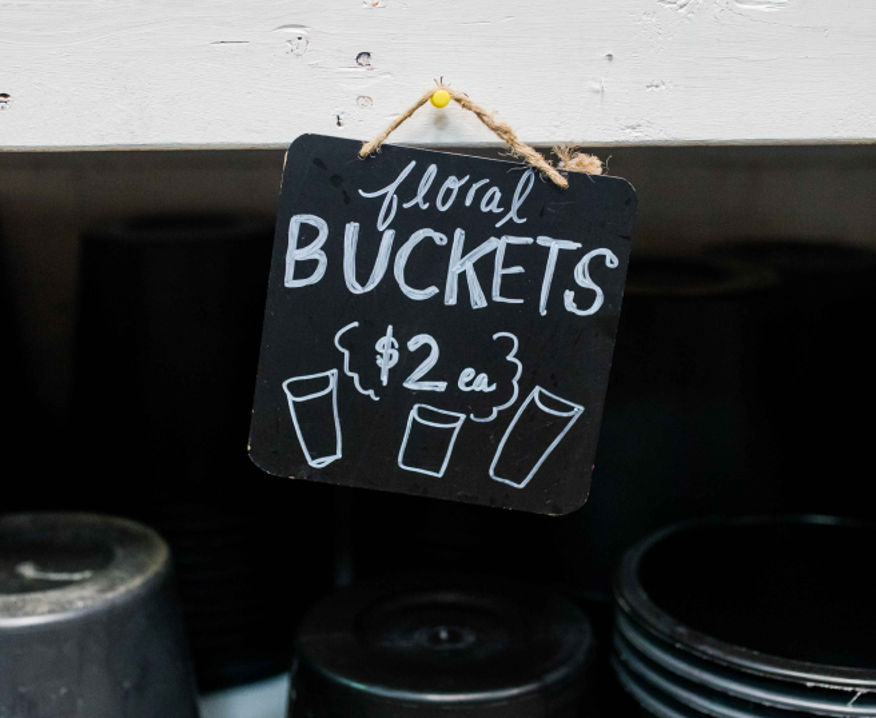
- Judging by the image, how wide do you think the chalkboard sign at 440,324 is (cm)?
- 15.0 centimetres
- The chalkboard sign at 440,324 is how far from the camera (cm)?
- 62.3 centimetres
